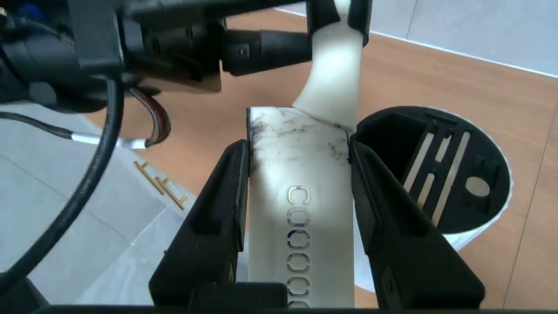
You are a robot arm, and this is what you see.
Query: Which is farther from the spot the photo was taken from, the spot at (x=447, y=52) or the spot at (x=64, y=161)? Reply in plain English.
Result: The spot at (x=64, y=161) sits farther back.
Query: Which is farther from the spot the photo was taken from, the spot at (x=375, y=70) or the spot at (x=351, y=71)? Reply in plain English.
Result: The spot at (x=375, y=70) sits farther back.
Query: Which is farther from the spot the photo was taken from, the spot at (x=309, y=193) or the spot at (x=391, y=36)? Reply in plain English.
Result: The spot at (x=391, y=36) sits farther back.
